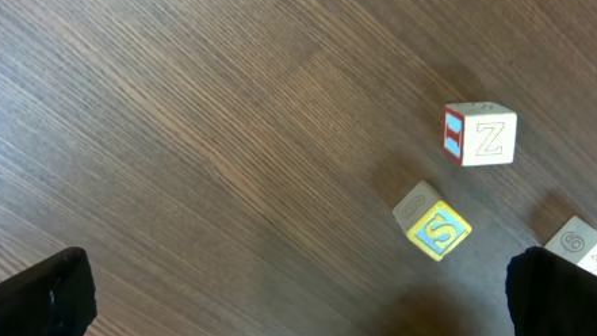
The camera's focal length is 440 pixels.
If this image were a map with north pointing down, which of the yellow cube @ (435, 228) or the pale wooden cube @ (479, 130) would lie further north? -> The yellow cube.
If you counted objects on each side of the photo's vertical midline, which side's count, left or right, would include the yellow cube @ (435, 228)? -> Right.
